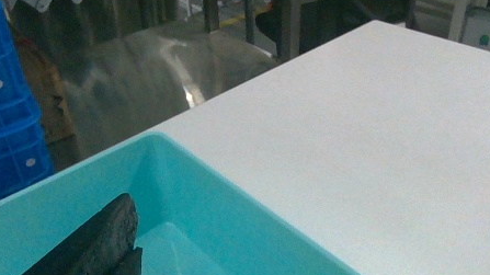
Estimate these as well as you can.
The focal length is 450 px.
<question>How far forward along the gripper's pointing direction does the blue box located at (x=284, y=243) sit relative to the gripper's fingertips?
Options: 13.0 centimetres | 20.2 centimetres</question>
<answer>13.0 centimetres</answer>
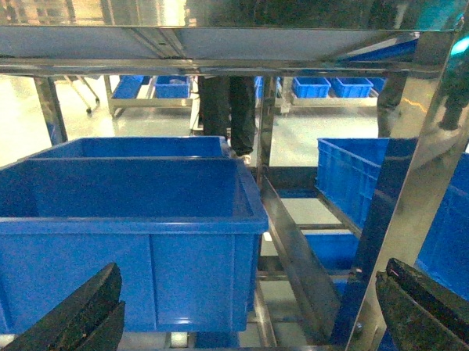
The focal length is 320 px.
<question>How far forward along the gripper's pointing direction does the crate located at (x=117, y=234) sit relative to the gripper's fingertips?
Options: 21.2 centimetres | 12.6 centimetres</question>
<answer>21.2 centimetres</answer>
